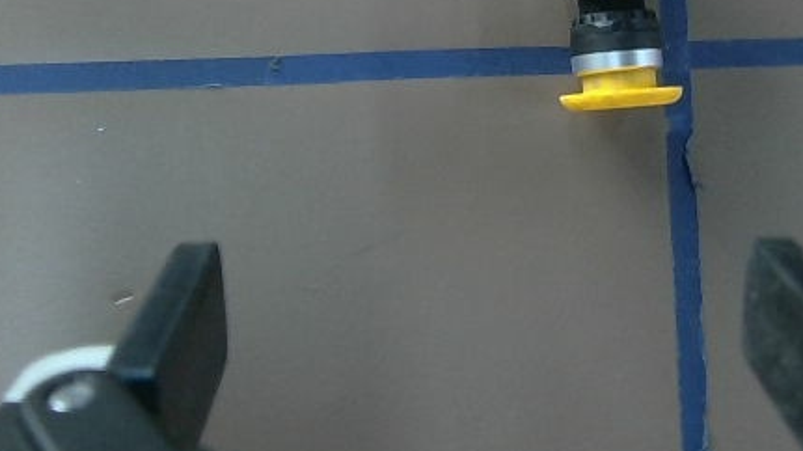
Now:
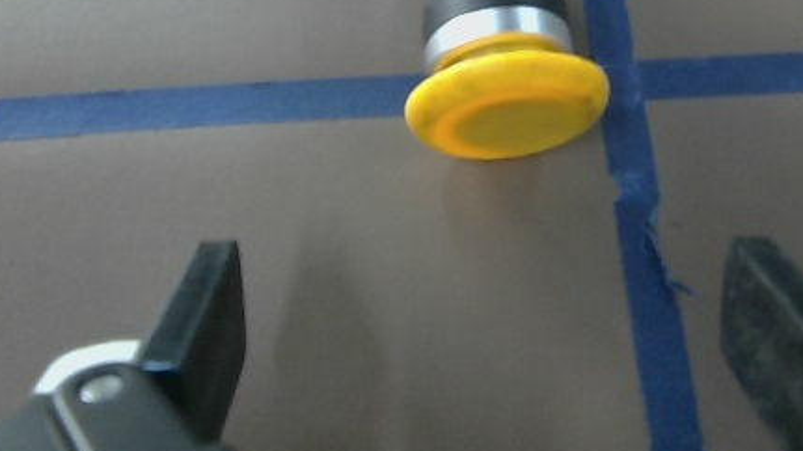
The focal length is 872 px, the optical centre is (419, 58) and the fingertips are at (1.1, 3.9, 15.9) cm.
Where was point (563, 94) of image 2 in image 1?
[658, 103]
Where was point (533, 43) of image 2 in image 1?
[644, 70]
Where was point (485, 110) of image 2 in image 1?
[612, 110]
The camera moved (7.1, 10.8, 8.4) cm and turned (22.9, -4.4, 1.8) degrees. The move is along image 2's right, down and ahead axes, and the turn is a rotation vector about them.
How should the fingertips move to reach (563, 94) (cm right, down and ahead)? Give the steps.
Match in image 1: (658, 103)
Lens distortion: small
Corrected for the turn = (658, 103) rotated by (-22.9, 4.4, -1.8) degrees = (771, 477)
Disparity in y = 477 - 94 = 383 px
Pixels from centre = 477 - 58 = 419 px
Depth = (focal length * move down - pixels from centre * move ahead) / disparity = (872 * 10.8 - 419 * 8.4) / 383 = (9417.6 - 3519.6) / 383 = 5898 / 383 = 15.4 cm
Right of the camera = (x - centre x) * depth / focal length = (563 - 419) * 15.4 / 872 = 2.5 cm
Down from the camera = (y - centre y) * depth / focal length = (94 - 58) * 15.4 / 872 = 0.6 cm
From the fingertips = (right, down, depth) - fingertips = (2.5, 0.6, 15.4) - (1.1, 3.9, 15.9) = (1.4, -3.3, -0.5) cm
Between the fingers? no
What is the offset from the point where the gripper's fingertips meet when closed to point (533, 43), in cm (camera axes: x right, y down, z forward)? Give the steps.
Match in image 1: (644, 70)
Lens distortion: small
Corrected for the turn = (644, 70) rotated by (-22.9, 4.4, -1.8) degrees = (748, 436)
Disparity in y = 436 - 43 = 393 px
Pixels from centre = 436 - 58 = 378 px
Depth = (focal length * move down - pixels from centre * move ahead) / disparity = (872 * 10.8 - 378 * 8.4) / 393 = (9417.6 - 3175.2) / 393 = 6242.4 / 393 = 15.9 cm
Right of the camera = (x - centre x) * depth / focal length = (533 - 419) * 15.9 / 872 = 2.1 cm
Down from the camera = (y - centre y) * depth / focal length = (43 - 58) * 15.9 / 872 = -0.3 cm
From the fingertips = (right, down, depth) - fingertips = (2.1, -0.3, 15.9) - (1.1, 3.9, 15.9) = (1.0, -4.2, 0.0) cm
Between the fingers? no
